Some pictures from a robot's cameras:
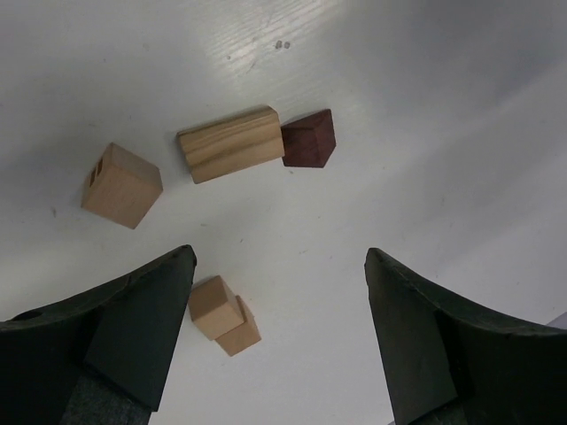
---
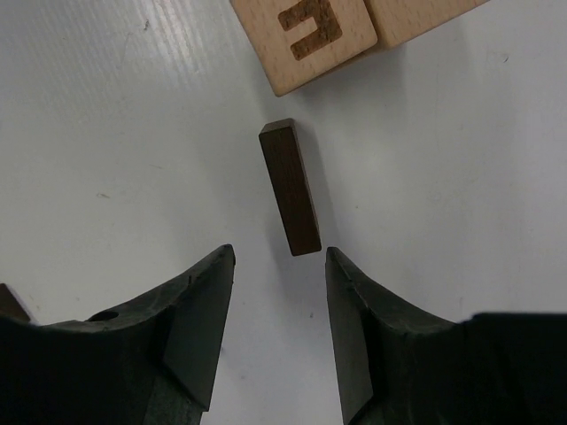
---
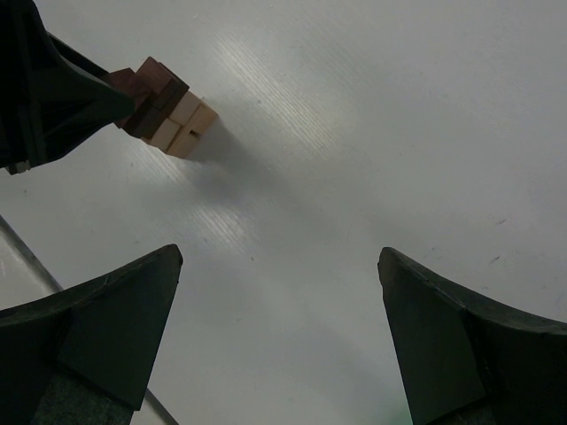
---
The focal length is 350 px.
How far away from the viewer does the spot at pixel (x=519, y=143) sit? 330 millimetres
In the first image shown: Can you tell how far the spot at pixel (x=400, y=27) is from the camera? 222 millimetres
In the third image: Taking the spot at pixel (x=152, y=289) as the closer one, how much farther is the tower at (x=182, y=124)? 213 millimetres
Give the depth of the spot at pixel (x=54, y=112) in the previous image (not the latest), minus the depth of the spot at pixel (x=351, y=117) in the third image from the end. -73 millimetres
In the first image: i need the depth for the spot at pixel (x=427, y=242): 352 millimetres
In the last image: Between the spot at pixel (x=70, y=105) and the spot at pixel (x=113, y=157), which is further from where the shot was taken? the spot at pixel (x=113, y=157)
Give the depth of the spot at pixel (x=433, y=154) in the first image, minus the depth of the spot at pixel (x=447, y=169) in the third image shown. -49 millimetres
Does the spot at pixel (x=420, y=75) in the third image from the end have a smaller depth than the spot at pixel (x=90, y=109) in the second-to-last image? no
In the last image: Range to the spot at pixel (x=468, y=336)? 74 millimetres
